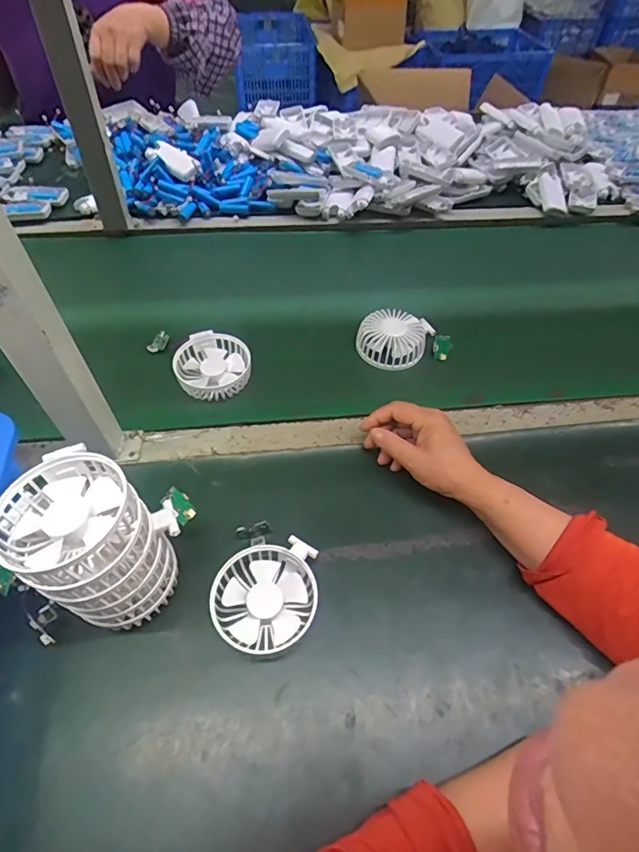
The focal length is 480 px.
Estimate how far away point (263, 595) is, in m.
0.414
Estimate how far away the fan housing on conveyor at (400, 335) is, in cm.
64.3
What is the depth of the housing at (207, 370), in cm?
59.4
